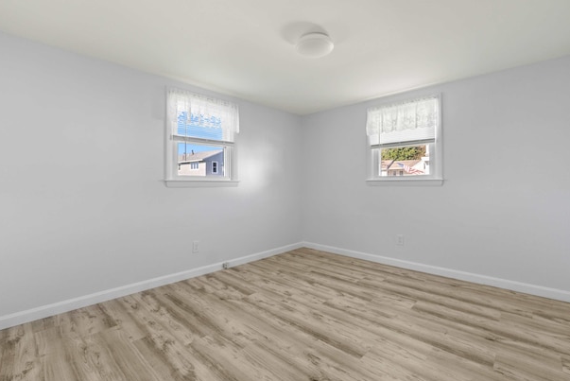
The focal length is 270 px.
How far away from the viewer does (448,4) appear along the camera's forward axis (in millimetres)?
1803

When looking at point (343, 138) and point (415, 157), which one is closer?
point (415, 157)

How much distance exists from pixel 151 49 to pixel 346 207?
10.6 feet

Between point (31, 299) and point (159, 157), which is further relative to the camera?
point (159, 157)

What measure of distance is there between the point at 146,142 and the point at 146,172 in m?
0.33

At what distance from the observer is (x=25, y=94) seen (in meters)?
2.27

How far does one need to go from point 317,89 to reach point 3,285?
3623 mm

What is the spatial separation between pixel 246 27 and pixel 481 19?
178 centimetres

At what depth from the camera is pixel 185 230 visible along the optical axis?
10.8 feet

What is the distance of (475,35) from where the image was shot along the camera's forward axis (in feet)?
7.11

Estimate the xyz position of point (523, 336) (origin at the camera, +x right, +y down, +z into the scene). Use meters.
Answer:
(1.78, 1.09, 1.99)

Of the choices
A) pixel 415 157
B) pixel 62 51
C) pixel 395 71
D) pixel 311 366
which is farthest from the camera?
pixel 415 157

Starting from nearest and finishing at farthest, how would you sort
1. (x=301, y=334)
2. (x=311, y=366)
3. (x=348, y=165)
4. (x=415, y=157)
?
(x=311, y=366) → (x=301, y=334) → (x=415, y=157) → (x=348, y=165)

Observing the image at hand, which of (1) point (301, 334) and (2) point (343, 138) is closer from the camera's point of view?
(1) point (301, 334)

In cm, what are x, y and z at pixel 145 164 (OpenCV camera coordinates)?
(-153, -28, 295)

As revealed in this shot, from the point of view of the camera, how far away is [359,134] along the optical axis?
4.04 meters

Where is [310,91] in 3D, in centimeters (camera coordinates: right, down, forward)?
(34, -132, 354)

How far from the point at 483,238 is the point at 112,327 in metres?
3.76

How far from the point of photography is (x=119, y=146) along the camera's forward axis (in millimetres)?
2765

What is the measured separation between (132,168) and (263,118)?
2.04m

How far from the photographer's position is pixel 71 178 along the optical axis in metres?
2.48

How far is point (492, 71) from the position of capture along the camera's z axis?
112 inches

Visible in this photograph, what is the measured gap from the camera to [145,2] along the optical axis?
182 cm
